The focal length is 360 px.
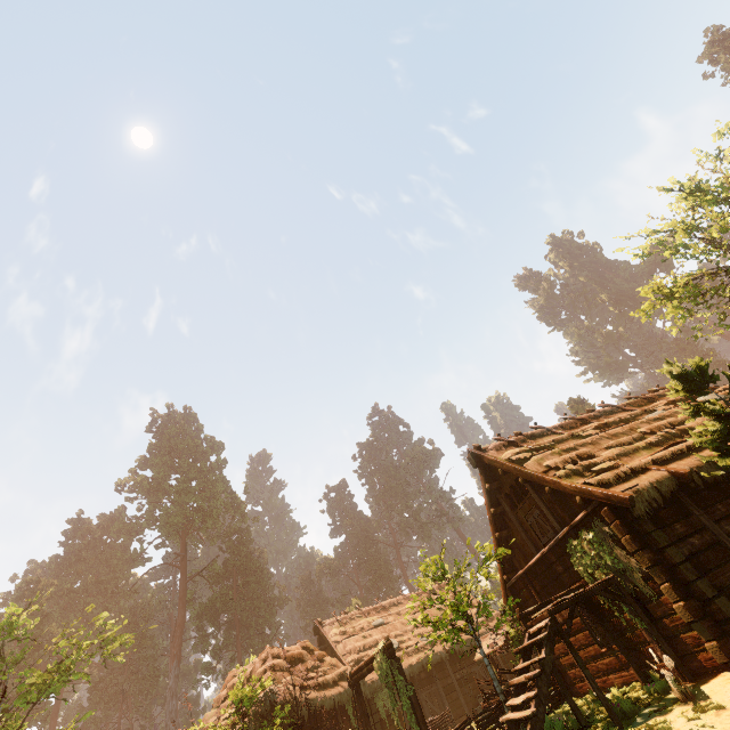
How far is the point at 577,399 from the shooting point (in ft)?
172

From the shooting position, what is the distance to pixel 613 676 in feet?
35.1

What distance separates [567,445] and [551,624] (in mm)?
6321

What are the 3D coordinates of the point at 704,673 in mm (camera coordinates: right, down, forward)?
(7568, 6881, 8141)

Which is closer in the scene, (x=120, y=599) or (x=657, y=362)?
(x=120, y=599)

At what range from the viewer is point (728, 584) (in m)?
8.22

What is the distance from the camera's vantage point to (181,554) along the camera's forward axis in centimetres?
5138

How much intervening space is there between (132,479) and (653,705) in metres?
63.5

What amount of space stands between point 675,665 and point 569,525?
349 centimetres

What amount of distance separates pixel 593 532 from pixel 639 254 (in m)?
20.2

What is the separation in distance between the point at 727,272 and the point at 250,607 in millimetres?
62457

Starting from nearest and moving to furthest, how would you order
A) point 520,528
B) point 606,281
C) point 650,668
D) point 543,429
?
point 650,668 → point 520,528 → point 543,429 → point 606,281

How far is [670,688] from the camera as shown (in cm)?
816

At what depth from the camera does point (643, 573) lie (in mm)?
9047

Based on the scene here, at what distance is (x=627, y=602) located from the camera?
8977 millimetres

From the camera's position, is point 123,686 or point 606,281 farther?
point 606,281

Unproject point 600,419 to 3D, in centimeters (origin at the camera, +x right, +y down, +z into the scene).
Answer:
(1028, 236, 1593)

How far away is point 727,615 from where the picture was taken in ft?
24.5

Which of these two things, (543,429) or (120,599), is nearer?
(543,429)

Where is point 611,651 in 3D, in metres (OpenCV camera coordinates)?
(7.14, 8.29, 10.55)

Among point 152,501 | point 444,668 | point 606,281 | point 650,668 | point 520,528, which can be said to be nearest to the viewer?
point 650,668

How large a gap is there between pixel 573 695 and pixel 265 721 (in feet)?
37.0

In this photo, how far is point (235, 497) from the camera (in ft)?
185
